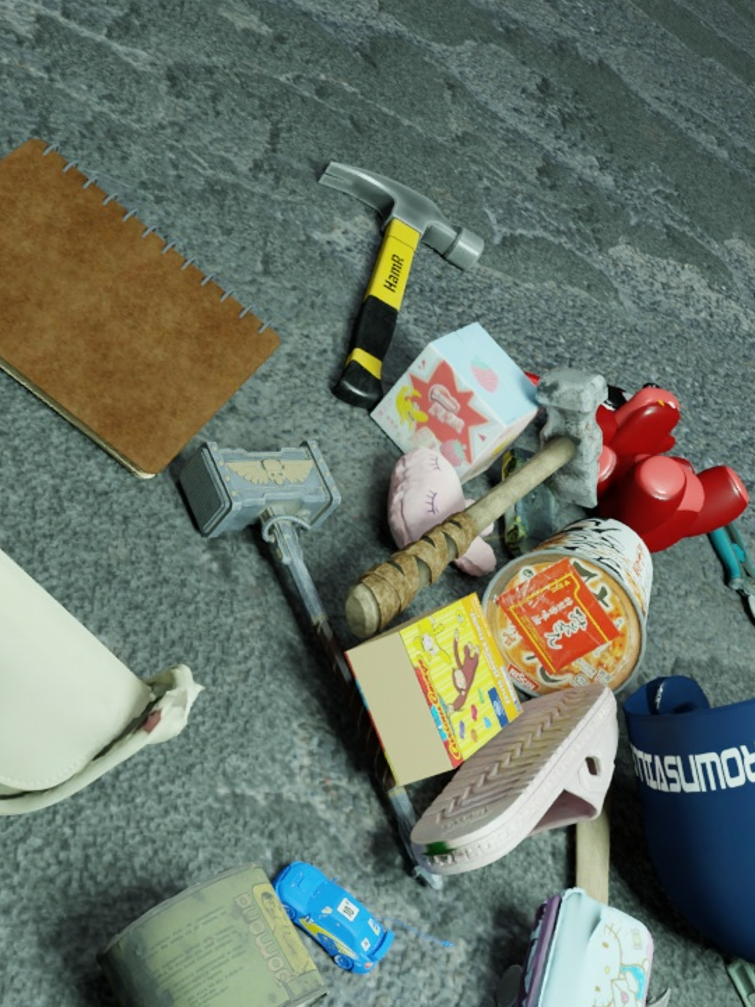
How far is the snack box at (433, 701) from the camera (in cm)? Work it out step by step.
Edges: (398, 625), (456, 768)
Real size parallel to the image plane ~ 10.0 cm
Apparent size = sqrt((456 - 398)**2 + (768 - 625)**2) = 154 px
Focal length ~ 1280 px
Depth = focal length * real size / apparent size = 1280 * 10.0 / 154 = 83.1 cm
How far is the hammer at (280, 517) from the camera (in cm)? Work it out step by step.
Edges: (215, 445), (438, 888)
Real size parallel to the image plane ~ 32.5 cm
Apparent size = sqrt((438 - 215)**2 + (888 - 445)**2) = 496 px
Depth = focal length * real size / apparent size = 1280 * 32.5 / 496 = 83.9 cm
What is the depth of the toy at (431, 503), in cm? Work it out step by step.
Edges: (418, 446), (475, 576)
Real size parallel to the image plane ~ 10.9 cm
Apparent size = sqrt((475 - 418)**2 + (576 - 446)**2) = 142 px
Depth = focal length * real size / apparent size = 1280 * 10.9 / 142 = 98.3 cm
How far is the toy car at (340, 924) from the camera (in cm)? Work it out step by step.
Edges: (281, 870), (380, 960)
Real size parallel to the image plane ~ 7.5 cm
Apparent size = sqrt((380 - 281)**2 + (960 - 870)**2) = 134 px
Depth = focal length * real size / apparent size = 1280 * 7.5 / 134 = 71.6 cm
